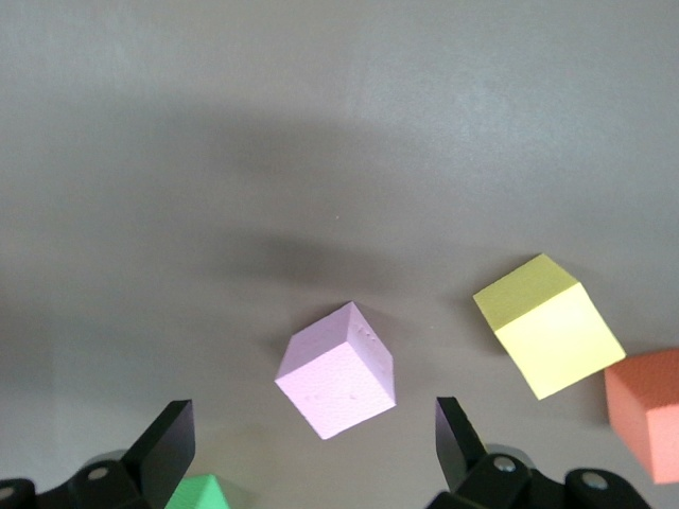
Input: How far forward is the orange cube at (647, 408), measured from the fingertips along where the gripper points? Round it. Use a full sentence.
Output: Only counting the approach direction, the orange cube at (647, 408) is forward of the fingertip plane by 4 in.
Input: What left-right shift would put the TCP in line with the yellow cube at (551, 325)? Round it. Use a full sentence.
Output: Measured sideways from the fingers, the position of the yellow cube at (551, 325) is 6 in to the right.
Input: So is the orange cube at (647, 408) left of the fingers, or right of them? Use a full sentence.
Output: Measured against the claw, the orange cube at (647, 408) lies right.
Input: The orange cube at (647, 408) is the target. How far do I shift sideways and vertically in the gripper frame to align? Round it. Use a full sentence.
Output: The alignment correction needed for the orange cube at (647, 408) in gripper coordinates is 8 in to the right and 2 in down.
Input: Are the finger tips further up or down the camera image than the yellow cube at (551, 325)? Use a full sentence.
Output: The finger tips are further down in the camera image.
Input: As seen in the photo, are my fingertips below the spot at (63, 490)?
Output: No.
